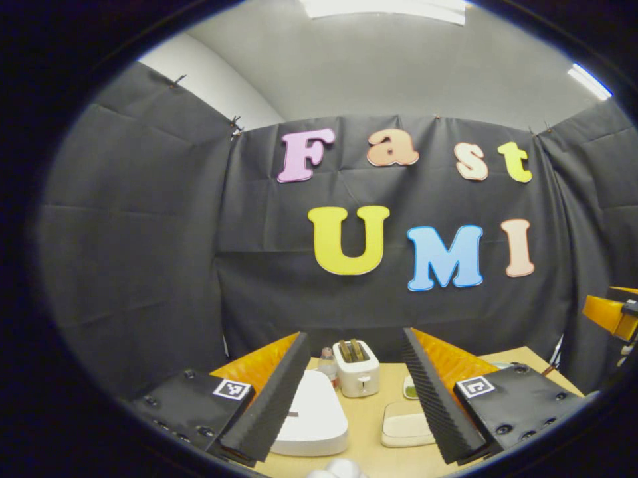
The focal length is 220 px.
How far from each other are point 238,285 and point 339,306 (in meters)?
0.558

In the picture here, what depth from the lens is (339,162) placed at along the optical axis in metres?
1.046

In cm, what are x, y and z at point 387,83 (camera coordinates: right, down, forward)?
(73.2, -221.7, 186.3)

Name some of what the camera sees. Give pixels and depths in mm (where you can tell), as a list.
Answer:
- rice cooker (314, 417)
- toaster (357, 369): 570 mm
- shallow tray (403, 427)

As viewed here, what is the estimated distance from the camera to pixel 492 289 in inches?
29.18

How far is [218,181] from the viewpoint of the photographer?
114.3 centimetres

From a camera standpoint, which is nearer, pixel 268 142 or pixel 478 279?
pixel 478 279

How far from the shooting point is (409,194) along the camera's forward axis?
0.922m

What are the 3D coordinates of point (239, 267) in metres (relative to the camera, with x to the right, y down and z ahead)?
(-0.434, 0.168, 1.085)

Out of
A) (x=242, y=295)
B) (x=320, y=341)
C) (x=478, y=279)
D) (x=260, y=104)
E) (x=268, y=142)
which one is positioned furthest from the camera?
(x=260, y=104)

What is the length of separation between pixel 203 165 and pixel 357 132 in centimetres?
90.9

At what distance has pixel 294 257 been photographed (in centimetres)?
102.0

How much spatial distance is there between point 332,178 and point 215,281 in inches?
34.60

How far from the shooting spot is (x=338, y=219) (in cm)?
98.6

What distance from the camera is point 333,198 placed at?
1.021m

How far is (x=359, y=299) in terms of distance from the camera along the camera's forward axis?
3.061 feet

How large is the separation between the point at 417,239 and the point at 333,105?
8.881 ft

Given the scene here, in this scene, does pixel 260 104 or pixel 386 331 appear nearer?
pixel 386 331
